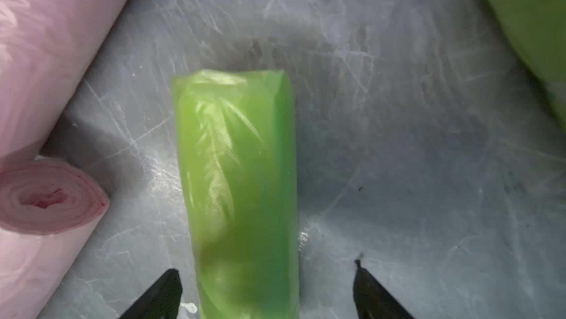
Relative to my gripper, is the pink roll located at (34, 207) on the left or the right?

left

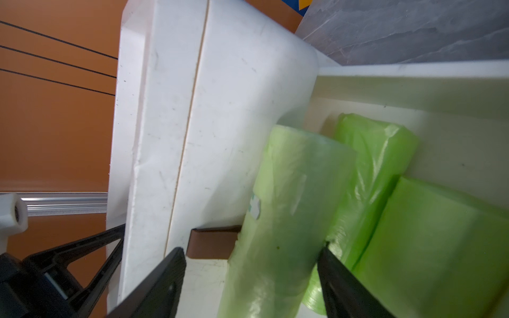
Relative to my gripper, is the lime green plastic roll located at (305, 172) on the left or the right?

right

